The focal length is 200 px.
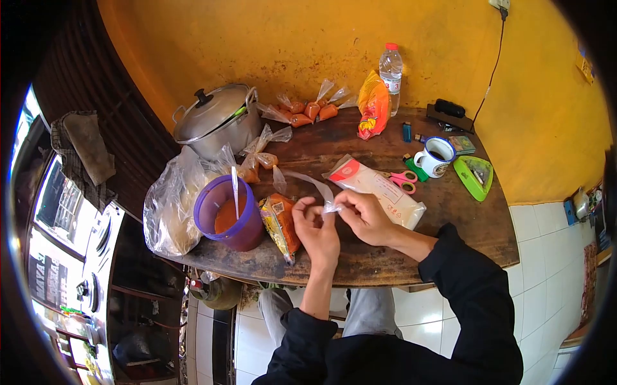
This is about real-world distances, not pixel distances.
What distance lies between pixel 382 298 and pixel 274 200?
0.41 metres

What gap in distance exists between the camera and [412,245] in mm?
285

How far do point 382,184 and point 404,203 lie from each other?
0.06m

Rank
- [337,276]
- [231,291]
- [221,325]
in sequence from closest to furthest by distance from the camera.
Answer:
[337,276] < [231,291] < [221,325]

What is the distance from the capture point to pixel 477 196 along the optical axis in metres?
0.35

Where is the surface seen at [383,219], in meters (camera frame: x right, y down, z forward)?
(0.105, 0.039, 0.294)

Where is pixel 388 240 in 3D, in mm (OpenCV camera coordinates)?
(116, 73, 293)

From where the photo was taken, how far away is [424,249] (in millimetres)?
281

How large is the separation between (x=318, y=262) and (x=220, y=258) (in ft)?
0.76

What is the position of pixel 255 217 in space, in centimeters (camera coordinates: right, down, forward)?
(-11.2, 4.3, 35.8)

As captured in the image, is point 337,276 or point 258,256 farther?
point 258,256

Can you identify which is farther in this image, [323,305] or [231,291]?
[231,291]

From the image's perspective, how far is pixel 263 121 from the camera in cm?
54.4

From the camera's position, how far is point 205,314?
0.99 m

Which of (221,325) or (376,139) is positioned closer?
(376,139)

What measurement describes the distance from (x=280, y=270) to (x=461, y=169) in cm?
47.1

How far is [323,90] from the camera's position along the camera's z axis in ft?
1.71

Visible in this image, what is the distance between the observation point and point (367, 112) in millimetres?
500

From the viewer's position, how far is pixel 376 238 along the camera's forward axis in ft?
0.96

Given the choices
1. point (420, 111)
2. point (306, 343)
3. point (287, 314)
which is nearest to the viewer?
point (306, 343)

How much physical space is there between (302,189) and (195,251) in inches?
11.84

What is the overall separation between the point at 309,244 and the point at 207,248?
0.26 m

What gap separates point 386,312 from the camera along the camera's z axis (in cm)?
45.1
